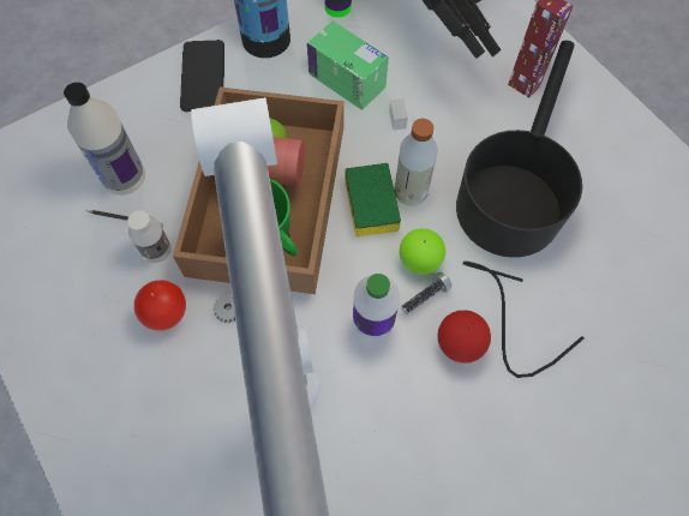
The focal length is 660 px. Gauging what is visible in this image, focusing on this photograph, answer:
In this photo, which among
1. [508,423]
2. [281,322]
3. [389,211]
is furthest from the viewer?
[389,211]

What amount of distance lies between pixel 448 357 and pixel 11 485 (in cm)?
134.6

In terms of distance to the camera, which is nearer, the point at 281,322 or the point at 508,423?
the point at 281,322

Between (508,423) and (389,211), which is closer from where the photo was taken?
(508,423)

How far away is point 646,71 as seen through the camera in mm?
2259

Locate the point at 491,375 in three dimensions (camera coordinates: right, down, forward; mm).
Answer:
(207, 165, 932)

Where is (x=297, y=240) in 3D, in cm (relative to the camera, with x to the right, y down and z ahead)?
(-7.3, -2.7, 101.5)

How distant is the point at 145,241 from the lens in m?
0.940

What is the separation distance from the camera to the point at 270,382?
0.463 m

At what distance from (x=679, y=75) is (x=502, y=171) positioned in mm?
1561

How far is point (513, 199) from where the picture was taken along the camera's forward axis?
1.044 metres

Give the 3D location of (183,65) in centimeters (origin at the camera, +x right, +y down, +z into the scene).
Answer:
(-28.3, -33.7, 115.0)

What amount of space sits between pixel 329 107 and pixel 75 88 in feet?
1.231

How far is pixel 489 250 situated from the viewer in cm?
100.6

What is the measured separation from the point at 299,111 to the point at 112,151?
0.976 ft

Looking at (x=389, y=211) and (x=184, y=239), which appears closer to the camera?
(x=184, y=239)

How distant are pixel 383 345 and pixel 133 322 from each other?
0.365 metres

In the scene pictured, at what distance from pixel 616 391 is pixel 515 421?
5.92 inches

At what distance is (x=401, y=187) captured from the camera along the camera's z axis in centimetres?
100.9

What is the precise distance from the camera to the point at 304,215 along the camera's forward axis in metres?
1.033

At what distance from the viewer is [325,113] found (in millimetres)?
1058

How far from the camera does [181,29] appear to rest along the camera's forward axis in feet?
7.659

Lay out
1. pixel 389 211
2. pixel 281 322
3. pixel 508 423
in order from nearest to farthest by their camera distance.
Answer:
1. pixel 281 322
2. pixel 508 423
3. pixel 389 211
